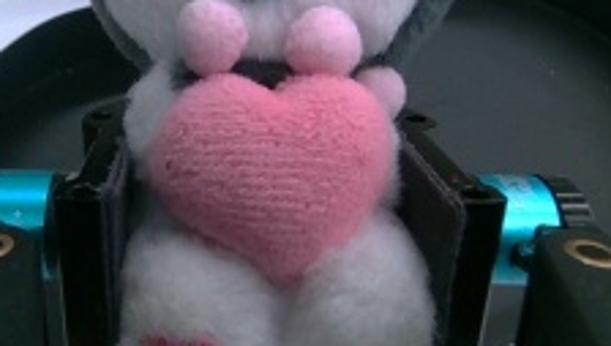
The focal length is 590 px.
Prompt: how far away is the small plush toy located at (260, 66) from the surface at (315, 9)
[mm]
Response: 11 mm

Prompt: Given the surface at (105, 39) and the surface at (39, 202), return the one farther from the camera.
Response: the surface at (105, 39)

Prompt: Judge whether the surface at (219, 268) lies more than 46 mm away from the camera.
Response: yes

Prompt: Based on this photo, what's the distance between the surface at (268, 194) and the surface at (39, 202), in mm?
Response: 31 mm

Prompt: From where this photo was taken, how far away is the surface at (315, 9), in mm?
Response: 84 mm

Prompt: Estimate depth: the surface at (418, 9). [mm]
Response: 92 mm

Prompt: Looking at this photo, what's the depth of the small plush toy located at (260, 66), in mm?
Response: 87 mm

